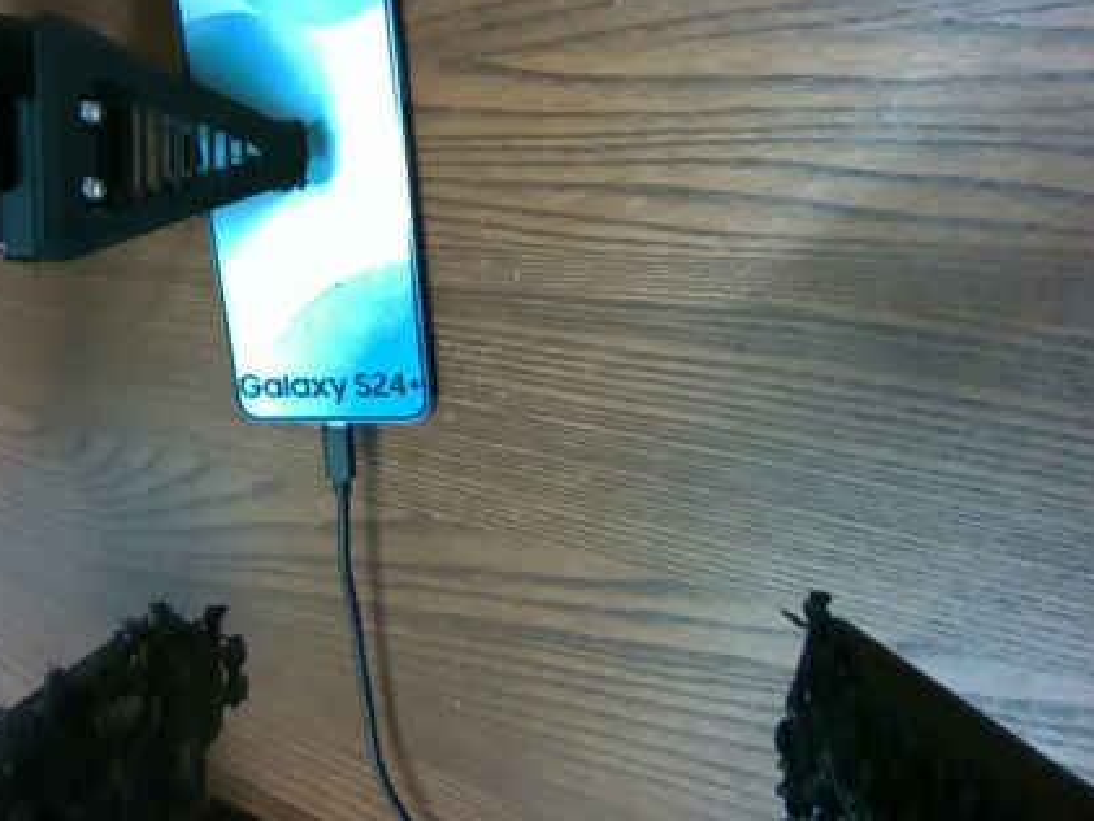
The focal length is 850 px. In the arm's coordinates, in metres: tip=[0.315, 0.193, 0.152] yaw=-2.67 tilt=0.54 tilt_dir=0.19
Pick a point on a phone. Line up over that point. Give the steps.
Phone: pixel (281, 14)
Spot straight below the gripper: (814, 333)
Offset right in the image: about -0.175 m
Offset up in the image: about 0.089 m
Image right, in the arm's axes = (cos(yaw), sin(yaw)) = (cos(-2.67), sin(-2.67)) = (-0.891, -0.454)
Image up, in the arm's axes = (-sin(yaw), cos(yaw)) = (0.454, -0.891)
Move = offset right * image right + offset up * image up = -0.175 * (-0.891, -0.454) + 0.089 * (0.454, -0.891) = (0.196, 0.000) m
Target = tip + move = (0.315, 0.193) + (0.196, 0.000) = (0.511, 0.193) m
Distance to move = sqrt(0.196^2 + 0.000^2) = 0.196 m
Lined up before the move (within 0.02 m)? 0.196 >= 0.02, so no
